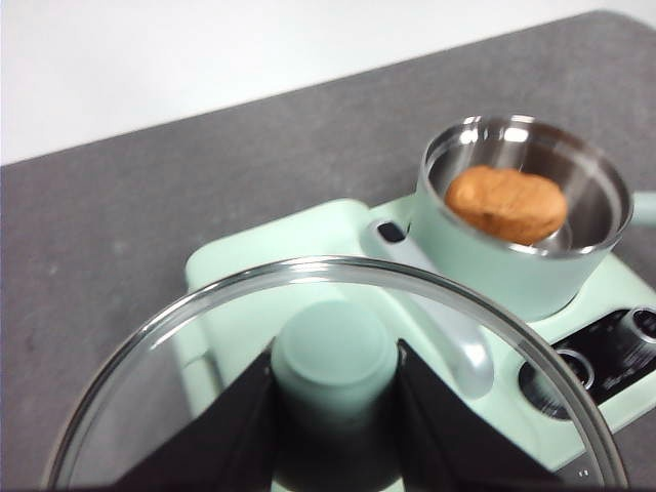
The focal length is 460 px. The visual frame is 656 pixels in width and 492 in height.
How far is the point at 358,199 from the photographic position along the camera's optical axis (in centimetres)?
54.2

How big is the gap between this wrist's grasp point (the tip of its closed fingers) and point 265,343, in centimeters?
3.3

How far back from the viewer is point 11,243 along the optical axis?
0.489 meters

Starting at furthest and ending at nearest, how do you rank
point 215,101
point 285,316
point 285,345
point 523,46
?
point 523,46 → point 215,101 → point 285,316 → point 285,345

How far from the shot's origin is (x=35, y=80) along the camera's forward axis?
0.522 m

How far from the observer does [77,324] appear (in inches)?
16.83

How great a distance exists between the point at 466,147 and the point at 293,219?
16.0 cm

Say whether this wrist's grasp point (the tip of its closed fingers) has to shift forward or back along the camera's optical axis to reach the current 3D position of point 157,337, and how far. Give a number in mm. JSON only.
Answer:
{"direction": "forward", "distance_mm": 37}

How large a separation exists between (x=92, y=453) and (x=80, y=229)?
16.94 inches

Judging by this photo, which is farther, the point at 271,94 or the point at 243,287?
the point at 271,94

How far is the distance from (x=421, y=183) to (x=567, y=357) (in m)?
0.163

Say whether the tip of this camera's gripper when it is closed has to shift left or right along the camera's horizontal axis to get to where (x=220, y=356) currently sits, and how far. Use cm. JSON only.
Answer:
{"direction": "left", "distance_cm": 4.1}

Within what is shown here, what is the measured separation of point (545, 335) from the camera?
1.191ft

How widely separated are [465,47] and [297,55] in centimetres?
30.7

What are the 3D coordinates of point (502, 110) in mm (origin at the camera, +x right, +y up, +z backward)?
(239, 195, -668)

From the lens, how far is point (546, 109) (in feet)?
2.206

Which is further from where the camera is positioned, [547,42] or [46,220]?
[547,42]

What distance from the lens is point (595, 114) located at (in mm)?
666

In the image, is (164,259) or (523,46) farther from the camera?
(523,46)

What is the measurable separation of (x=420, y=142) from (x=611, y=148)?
0.251 metres

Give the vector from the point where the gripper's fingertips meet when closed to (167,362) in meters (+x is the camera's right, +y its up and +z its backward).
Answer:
(-0.058, -0.010, -0.036)

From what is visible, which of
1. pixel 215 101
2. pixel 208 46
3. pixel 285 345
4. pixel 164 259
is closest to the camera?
pixel 285 345

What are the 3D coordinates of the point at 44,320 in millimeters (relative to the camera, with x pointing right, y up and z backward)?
(-267, -68, -429)

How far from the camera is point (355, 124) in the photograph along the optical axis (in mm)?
640

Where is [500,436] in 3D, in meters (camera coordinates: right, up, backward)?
(0.027, -0.031, -0.078)

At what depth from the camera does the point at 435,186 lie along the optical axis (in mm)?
384

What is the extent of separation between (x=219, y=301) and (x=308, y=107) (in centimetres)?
53.7
